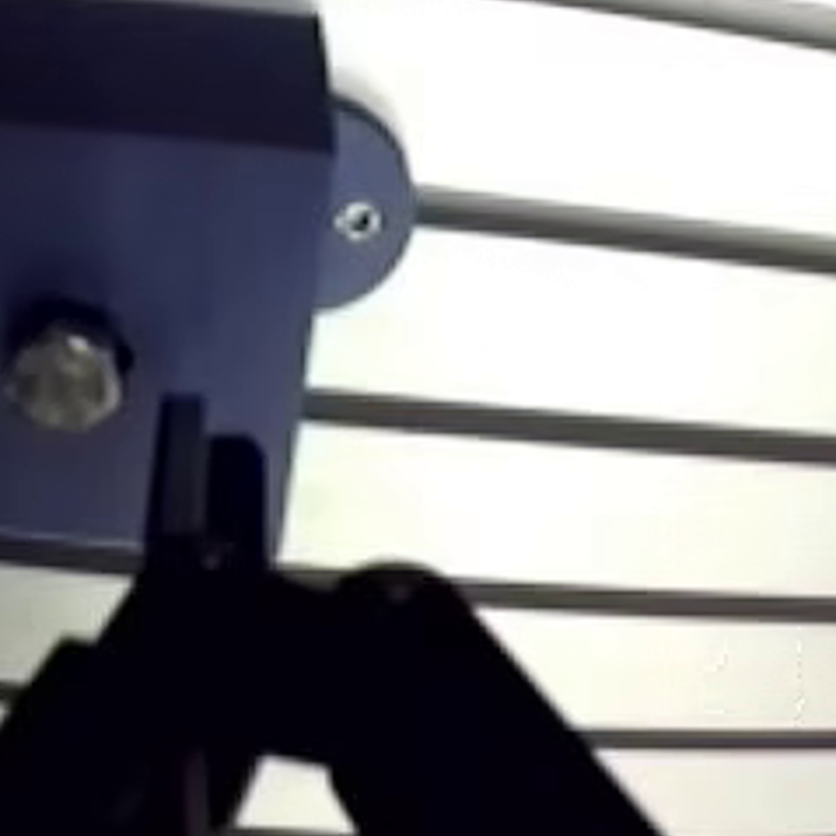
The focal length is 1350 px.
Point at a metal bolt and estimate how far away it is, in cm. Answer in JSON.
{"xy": [64, 379], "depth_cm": 20.1}
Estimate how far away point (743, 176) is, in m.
0.265
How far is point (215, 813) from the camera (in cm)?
12.4
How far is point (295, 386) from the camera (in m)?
0.210
